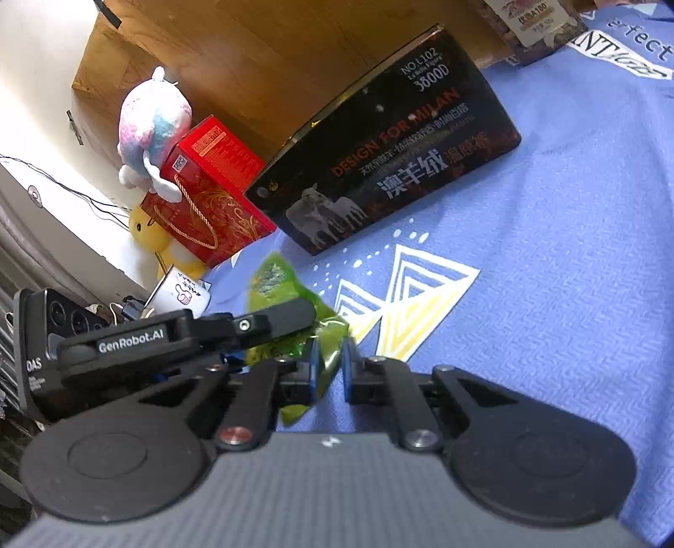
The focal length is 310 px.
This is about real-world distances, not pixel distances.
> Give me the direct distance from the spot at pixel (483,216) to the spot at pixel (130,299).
74.9 cm
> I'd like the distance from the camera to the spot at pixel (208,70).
36.5 cm
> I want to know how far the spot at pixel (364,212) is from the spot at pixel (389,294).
7.5 cm
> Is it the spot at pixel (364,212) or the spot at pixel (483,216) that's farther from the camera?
the spot at pixel (364,212)
